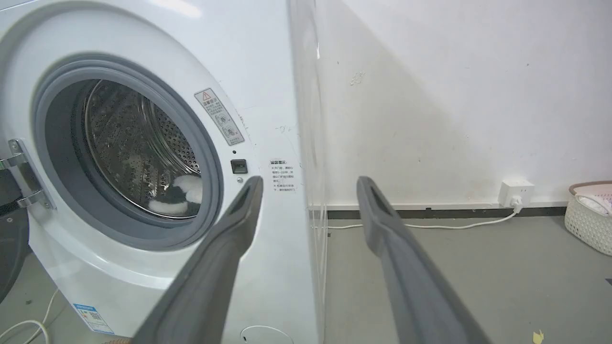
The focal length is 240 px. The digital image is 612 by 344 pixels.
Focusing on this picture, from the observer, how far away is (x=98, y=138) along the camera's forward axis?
0.474 meters

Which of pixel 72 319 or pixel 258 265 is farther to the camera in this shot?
pixel 72 319

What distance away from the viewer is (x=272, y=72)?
26.5cm

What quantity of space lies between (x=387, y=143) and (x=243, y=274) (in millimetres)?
635

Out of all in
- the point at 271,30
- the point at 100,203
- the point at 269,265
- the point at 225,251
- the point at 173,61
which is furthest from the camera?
the point at 100,203

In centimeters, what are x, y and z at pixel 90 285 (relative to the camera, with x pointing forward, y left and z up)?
(49.1, 46.8, -25.4)

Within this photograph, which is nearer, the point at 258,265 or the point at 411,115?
the point at 258,265

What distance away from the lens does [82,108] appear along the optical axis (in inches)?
16.72

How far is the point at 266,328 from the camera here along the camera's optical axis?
1.528 ft

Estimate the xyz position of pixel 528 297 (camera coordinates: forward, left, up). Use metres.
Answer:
(0.590, -0.596, -0.341)

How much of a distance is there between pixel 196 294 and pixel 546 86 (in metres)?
1.037

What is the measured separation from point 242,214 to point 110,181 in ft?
1.867

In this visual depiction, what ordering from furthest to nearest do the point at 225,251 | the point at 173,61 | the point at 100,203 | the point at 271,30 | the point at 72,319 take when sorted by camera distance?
the point at 72,319 > the point at 100,203 > the point at 173,61 > the point at 271,30 > the point at 225,251

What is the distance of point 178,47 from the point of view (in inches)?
11.07

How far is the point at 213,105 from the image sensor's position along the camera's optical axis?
30.9 centimetres

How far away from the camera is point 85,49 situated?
11.91 inches

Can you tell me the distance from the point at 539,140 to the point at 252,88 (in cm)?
97.4

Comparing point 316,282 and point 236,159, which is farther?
point 316,282

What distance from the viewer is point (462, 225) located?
85.3cm

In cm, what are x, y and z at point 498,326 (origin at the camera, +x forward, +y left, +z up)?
(53.8, -46.8, -37.8)

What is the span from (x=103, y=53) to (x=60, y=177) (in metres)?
0.262

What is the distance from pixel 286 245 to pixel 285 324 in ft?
0.661

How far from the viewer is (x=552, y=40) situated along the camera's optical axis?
0.632m
